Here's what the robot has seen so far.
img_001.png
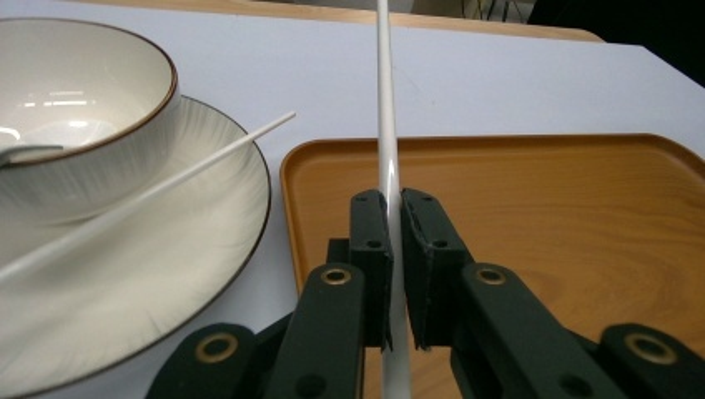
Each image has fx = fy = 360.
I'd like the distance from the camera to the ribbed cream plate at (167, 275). The depth is 6.9 inches.
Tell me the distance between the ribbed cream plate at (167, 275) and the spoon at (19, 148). Around 3.1 inches.
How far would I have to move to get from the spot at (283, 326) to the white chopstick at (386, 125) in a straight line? Close to 3.3 inches.
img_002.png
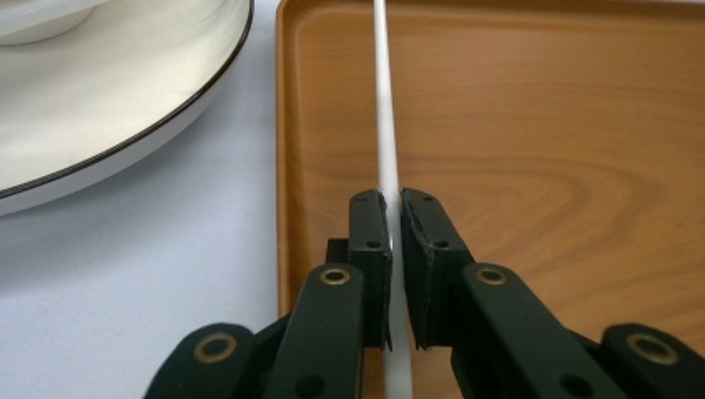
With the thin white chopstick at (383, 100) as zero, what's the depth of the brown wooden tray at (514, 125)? Roughly 0.9 inches farther from the camera.
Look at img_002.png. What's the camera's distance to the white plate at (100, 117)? Roughly 5.1 inches from the viewpoint.
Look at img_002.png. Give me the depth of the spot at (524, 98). Estimated at 6.7 inches.
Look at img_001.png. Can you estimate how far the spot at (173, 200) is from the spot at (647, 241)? About 12.5 inches apart.
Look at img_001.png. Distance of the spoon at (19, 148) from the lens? About 4.9 inches.
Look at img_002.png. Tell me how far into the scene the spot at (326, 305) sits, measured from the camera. 2.4 inches, roughly.
